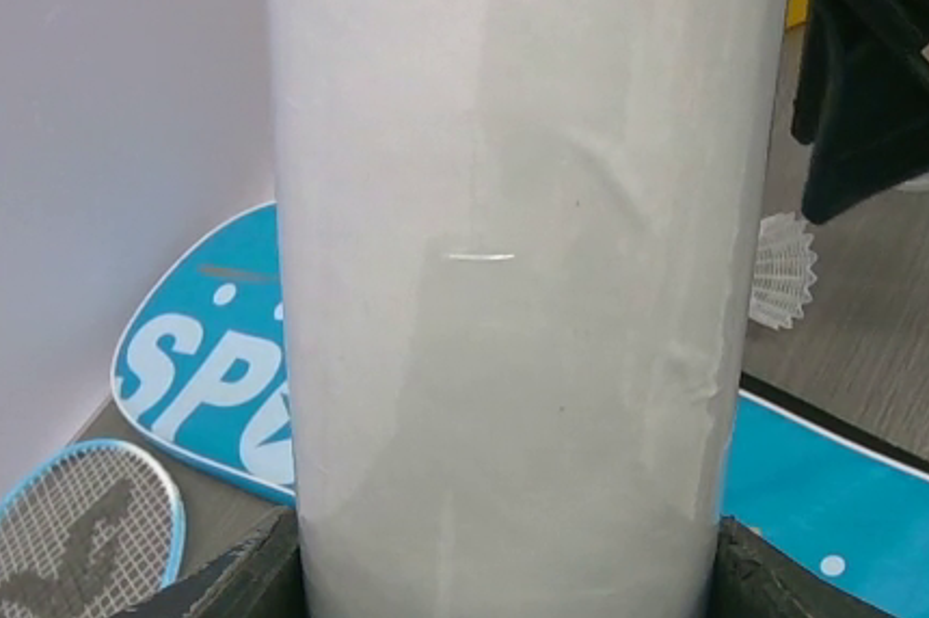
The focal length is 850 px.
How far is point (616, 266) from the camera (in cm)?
9.1
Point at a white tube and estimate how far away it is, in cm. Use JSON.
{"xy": [528, 93], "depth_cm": 8.3}
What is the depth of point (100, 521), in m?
0.60
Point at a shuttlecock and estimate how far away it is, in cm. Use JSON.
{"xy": [781, 288], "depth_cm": 49.4}
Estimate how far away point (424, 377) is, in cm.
9.5
